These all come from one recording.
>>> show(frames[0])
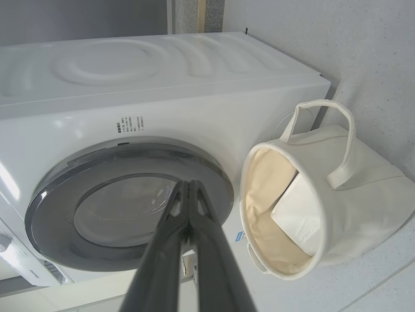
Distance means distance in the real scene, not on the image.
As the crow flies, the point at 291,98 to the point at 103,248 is 60.0 centimeters.
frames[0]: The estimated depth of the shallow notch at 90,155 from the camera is 39.8 centimeters.
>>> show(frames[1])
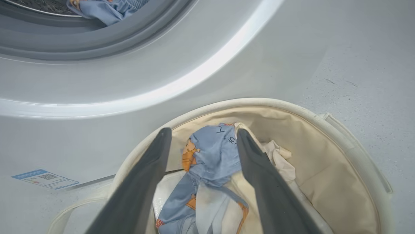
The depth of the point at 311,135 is 23.5 centimeters.
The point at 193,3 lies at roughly 17.3 centimeters from the camera.
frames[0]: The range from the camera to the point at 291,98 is 48.4 centimeters.
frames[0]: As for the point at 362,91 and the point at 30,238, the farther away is the point at 362,91.
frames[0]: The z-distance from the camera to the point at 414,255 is 46.0 centimeters.
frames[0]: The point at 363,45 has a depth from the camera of 52.0 centimeters.
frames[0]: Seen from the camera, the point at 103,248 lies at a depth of 59.4 centimeters.
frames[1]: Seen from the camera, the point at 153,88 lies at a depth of 25.3 centimeters.
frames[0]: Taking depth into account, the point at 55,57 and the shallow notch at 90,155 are 33.1 centimeters apart.
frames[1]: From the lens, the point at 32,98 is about 21.5 centimeters away.
